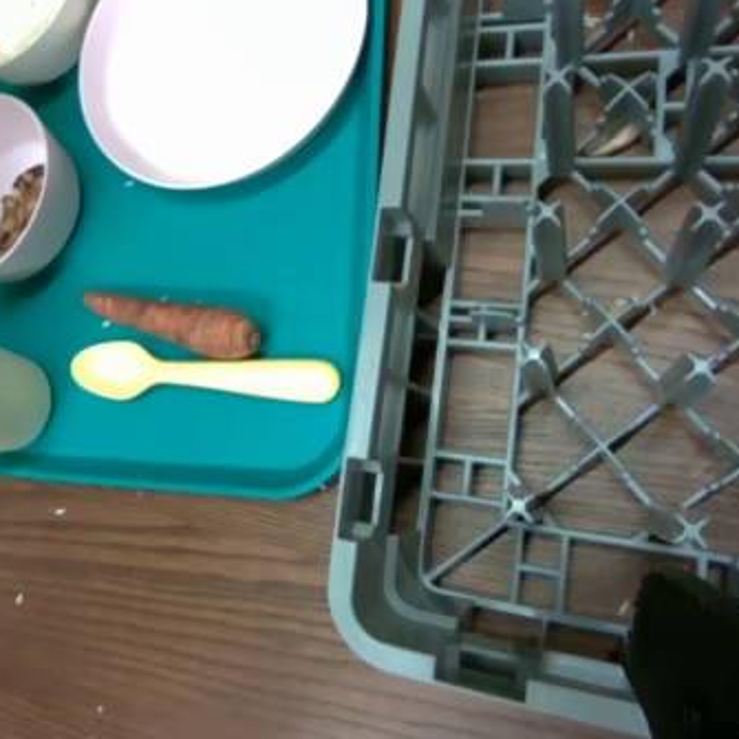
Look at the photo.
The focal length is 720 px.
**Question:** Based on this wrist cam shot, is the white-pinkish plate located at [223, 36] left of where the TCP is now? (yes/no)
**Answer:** Yes.

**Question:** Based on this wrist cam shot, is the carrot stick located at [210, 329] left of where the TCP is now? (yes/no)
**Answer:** Yes.

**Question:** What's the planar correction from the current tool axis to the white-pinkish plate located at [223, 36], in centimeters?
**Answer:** Left by 4.2 cm; up by 5.8 cm.

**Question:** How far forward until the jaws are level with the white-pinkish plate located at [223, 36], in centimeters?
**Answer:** 39.9 cm.

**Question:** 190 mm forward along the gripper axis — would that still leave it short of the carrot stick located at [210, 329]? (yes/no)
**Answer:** Yes.

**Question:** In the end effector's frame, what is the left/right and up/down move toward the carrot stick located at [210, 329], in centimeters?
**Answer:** Left by 4.3 cm; down by 8.1 cm.

